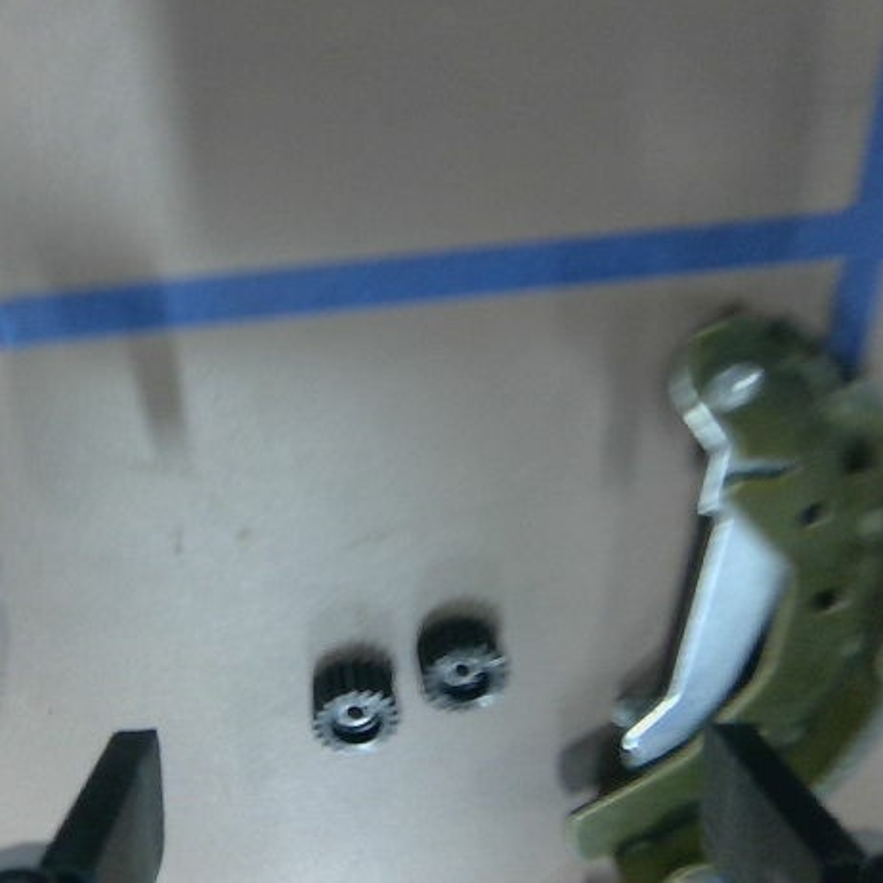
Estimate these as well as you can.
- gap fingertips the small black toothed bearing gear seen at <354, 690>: 54 millimeters
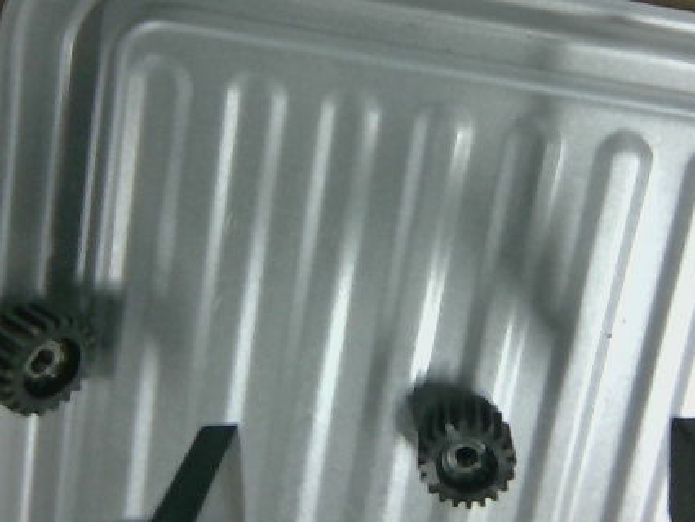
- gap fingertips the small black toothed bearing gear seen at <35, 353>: 90 millimeters
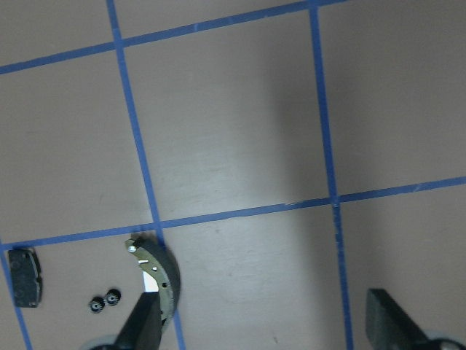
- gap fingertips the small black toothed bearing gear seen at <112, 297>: 389 millimeters
